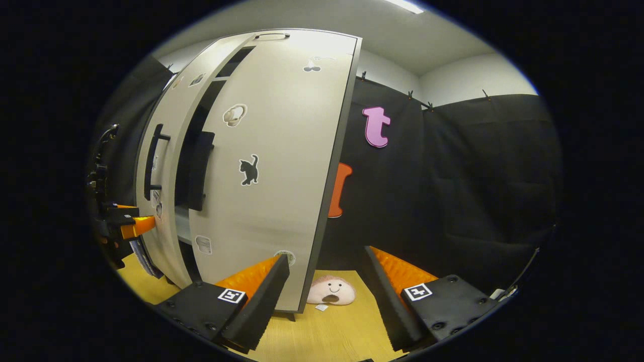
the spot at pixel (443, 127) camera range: 32.9 inches
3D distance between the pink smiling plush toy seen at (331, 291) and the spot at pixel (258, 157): 23.2 inches
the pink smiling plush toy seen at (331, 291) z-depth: 19.2 inches
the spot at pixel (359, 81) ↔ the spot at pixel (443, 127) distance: 27.9 inches
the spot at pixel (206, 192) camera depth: 8.8 inches
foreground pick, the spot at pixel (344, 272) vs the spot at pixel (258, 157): The spot at pixel (258, 157)
